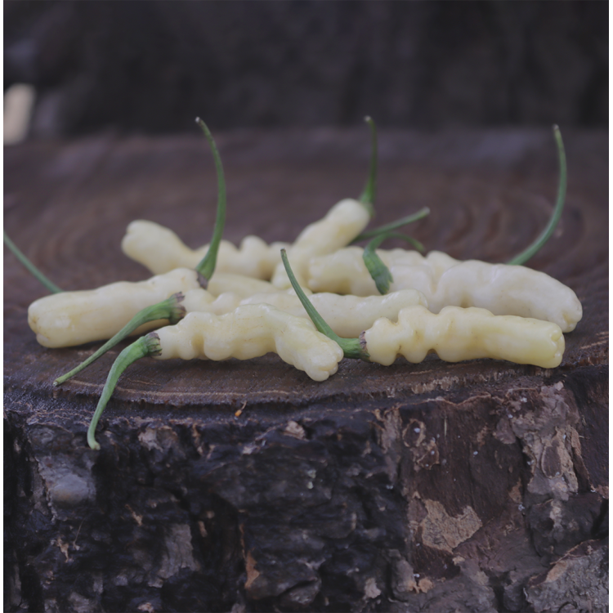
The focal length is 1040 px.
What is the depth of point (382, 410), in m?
0.23
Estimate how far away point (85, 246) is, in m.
0.36
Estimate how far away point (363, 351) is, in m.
0.24
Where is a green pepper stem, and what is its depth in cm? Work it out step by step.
Pixel: (221, 213)
Edges: (206, 125), (208, 280)
Size in pixels = √((208 - 206)² + (280 - 125)²) = 155 px
Actual size ≈ 4.2 cm
Distance = focal length · actual size / size in pixels = 1040 · 4.2 / 155 = 28.2 cm
